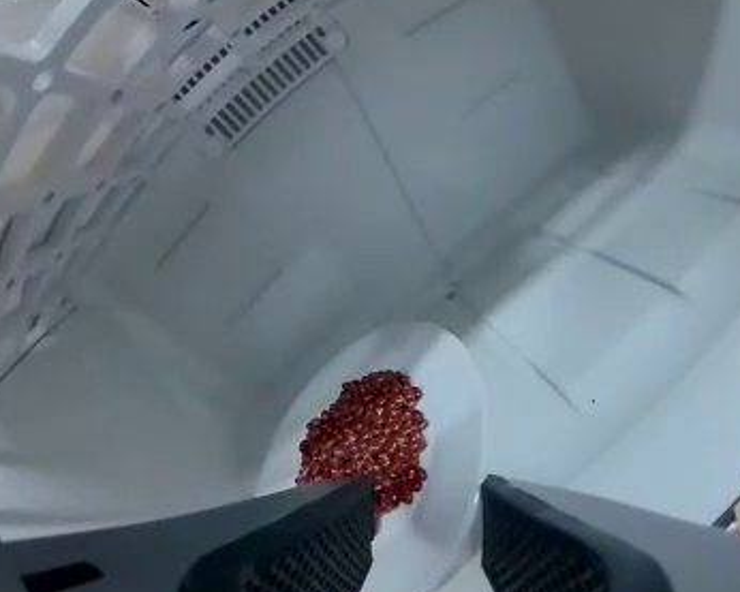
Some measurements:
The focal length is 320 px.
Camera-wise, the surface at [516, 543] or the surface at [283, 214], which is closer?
the surface at [516, 543]
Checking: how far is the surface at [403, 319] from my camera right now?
about 0.215 m
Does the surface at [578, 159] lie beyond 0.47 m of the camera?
nope
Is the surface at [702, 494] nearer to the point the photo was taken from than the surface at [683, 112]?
yep
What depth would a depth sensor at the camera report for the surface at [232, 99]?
about 0.166 m
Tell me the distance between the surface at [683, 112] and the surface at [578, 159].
about 0.081 m
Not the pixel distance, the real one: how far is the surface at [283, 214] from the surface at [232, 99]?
about 0.073 m
